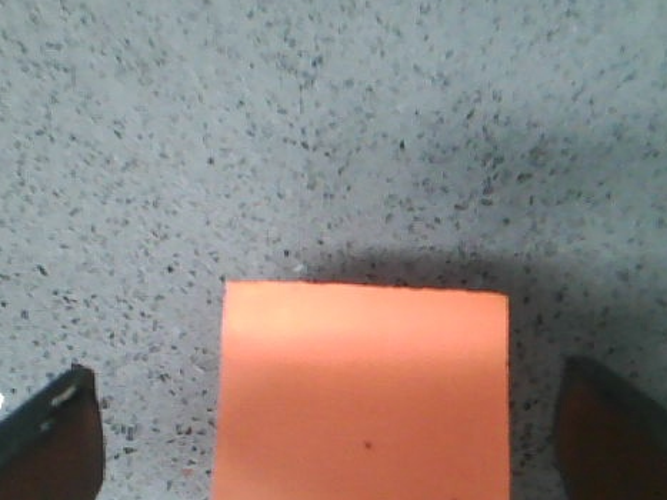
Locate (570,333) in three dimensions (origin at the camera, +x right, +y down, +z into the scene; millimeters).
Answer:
(70, 25, 211)

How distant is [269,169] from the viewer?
0.728ft

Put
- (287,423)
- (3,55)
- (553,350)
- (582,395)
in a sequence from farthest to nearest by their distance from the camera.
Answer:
(3,55), (553,350), (287,423), (582,395)

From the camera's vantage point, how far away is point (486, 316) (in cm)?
15.0

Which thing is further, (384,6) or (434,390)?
(384,6)

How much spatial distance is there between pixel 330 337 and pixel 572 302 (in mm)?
96

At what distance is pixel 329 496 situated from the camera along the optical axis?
5.59 inches

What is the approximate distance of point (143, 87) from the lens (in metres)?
0.228

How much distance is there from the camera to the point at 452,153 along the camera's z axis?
0.732 feet

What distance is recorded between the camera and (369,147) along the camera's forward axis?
22.4 cm

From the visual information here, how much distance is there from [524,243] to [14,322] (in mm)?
156

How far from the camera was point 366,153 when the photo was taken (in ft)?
0.732

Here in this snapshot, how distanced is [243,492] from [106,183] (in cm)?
11.7

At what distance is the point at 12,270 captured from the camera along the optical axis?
0.215 metres

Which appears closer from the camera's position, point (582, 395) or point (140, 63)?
point (582, 395)

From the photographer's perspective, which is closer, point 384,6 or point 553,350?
point 553,350

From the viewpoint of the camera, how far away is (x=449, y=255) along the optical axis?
21.6 centimetres

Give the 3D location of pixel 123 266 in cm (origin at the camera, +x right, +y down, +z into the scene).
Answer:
(-6.4, 0.5, 21.5)

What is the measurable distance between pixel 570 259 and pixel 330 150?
8.1 centimetres

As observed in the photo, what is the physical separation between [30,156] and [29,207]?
1.7 centimetres

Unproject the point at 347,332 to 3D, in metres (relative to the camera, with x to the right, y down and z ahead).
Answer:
(0.003, 0.017, 0.150)

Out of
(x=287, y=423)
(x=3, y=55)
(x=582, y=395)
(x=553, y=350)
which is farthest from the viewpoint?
(x=3, y=55)

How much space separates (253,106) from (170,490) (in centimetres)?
11.9
